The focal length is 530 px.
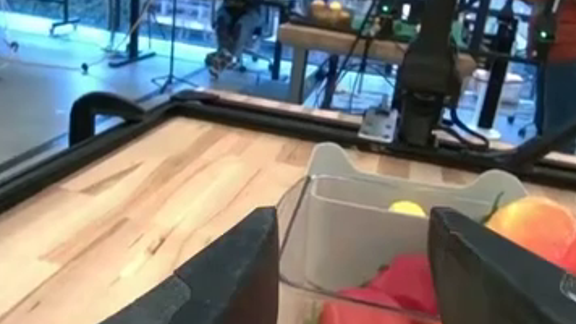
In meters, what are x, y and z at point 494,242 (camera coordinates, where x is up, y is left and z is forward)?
(-0.013, -0.035, 0.087)

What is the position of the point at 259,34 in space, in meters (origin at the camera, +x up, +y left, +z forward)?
(1.012, 0.223, 4.146)

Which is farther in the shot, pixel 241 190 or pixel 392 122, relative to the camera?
pixel 392 122

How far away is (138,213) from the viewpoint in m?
0.51

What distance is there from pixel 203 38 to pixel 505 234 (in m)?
4.37

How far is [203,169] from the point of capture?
0.63 m

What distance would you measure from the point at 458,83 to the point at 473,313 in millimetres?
669

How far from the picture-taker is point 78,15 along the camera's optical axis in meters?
4.62

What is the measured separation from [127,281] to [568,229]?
1.018 ft

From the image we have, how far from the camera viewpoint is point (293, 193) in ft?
1.15

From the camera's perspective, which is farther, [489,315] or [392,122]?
[392,122]

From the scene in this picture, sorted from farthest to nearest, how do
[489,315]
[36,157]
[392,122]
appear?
1. [36,157]
2. [392,122]
3. [489,315]

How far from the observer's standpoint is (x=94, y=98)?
705mm

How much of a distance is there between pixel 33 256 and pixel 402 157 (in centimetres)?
50.4

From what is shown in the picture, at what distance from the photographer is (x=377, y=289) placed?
1.108 feet

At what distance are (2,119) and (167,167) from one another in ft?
9.65

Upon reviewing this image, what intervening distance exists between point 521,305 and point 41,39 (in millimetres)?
5361

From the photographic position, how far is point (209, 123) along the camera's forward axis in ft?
2.61

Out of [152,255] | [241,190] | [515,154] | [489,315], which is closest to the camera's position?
[489,315]

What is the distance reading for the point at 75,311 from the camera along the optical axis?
1.202ft

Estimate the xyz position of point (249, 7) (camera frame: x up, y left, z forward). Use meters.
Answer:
(1.177, 0.287, 3.956)

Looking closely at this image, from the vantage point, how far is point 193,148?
692 millimetres

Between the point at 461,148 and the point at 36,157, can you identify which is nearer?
the point at 461,148
